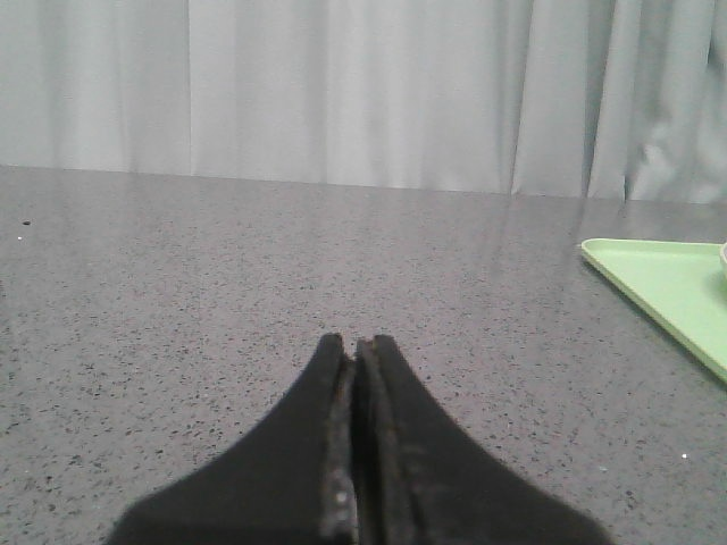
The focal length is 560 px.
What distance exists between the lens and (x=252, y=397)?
0.286 meters

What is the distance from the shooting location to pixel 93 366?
306 millimetres

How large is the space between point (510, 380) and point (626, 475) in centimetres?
7.9

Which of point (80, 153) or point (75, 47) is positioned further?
point (80, 153)

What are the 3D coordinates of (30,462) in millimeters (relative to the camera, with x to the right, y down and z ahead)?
(-140, 90, 234)

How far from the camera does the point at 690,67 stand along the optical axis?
739mm

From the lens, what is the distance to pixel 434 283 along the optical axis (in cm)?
44.8

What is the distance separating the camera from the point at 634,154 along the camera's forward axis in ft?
2.570

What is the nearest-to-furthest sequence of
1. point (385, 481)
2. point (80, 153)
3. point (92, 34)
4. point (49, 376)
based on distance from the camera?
point (385, 481)
point (49, 376)
point (92, 34)
point (80, 153)

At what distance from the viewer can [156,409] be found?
27.3 cm

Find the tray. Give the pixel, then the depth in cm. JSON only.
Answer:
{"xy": [670, 284], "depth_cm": 47.0}

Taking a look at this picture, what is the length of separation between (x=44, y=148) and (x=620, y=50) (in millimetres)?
770

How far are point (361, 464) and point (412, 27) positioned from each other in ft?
2.289

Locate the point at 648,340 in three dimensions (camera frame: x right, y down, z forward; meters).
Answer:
(0.188, 0.062, 0.373)

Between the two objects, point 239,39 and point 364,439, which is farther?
point 239,39

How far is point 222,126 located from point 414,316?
0.471 meters

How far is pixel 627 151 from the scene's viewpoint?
0.779 metres

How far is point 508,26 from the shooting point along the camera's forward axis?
28.27 inches
